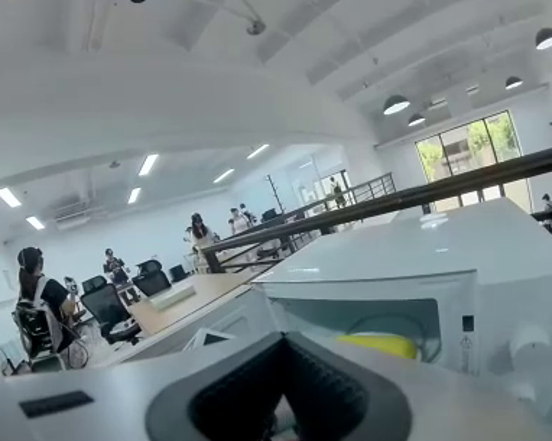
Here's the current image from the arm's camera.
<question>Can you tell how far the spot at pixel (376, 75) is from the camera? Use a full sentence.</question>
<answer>The camera is separated from the spot at pixel (376, 75) by 176.9 inches.</answer>
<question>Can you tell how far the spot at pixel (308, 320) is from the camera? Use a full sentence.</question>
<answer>The camera is separated from the spot at pixel (308, 320) by 18.3 inches.</answer>
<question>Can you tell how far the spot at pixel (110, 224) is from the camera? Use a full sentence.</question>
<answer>The camera is separated from the spot at pixel (110, 224) by 182.6 inches.</answer>
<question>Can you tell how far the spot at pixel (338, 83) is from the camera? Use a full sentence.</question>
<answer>The camera is separated from the spot at pixel (338, 83) by 183.9 inches.</answer>
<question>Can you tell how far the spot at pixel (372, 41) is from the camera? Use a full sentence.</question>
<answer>The camera is separated from the spot at pixel (372, 41) by 130.7 inches.</answer>
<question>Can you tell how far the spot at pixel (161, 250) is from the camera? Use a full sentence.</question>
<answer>The camera is separated from the spot at pixel (161, 250) by 195.6 inches.</answer>
